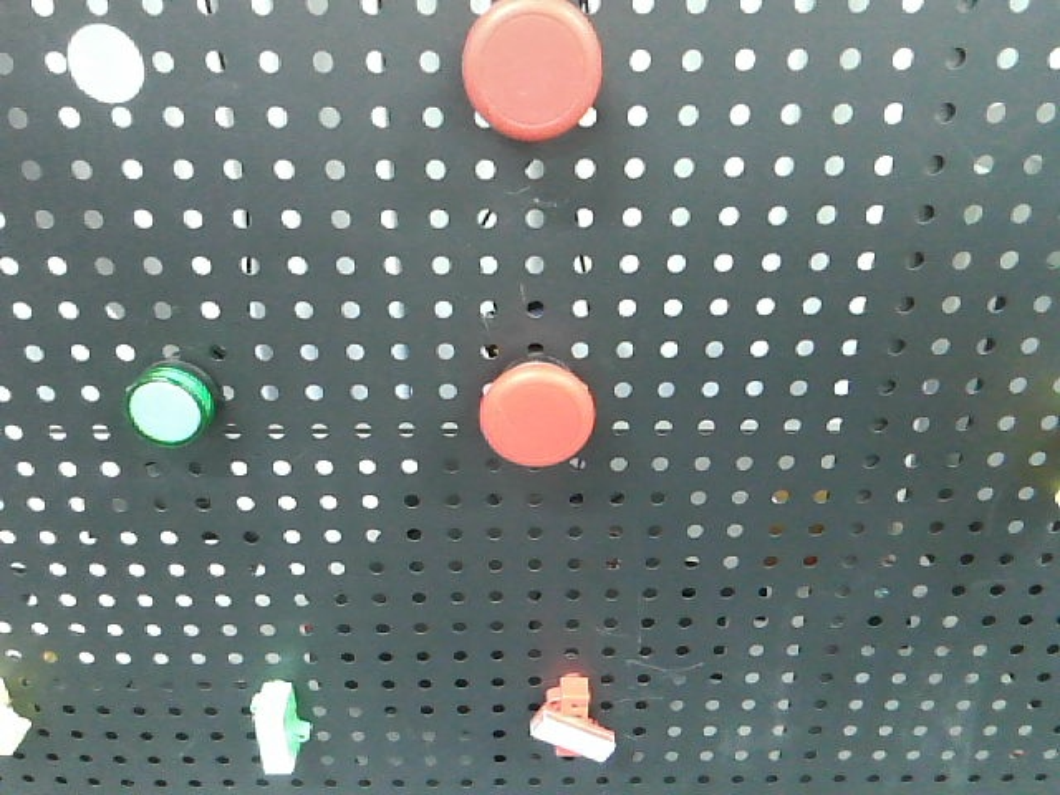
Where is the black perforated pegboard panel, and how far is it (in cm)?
(363, 431), 29.9 cm
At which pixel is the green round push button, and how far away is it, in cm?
(168, 404), 28.1 cm
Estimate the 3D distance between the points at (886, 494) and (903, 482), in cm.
0.8
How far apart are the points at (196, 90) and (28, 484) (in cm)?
16.5
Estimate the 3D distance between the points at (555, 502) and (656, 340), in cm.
7.6
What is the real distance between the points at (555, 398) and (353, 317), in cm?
7.5
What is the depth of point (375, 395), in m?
0.29
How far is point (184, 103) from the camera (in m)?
0.25
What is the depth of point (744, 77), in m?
0.25
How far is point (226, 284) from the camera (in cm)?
27.5
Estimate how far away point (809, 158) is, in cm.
26.0
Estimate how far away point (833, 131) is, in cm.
25.7
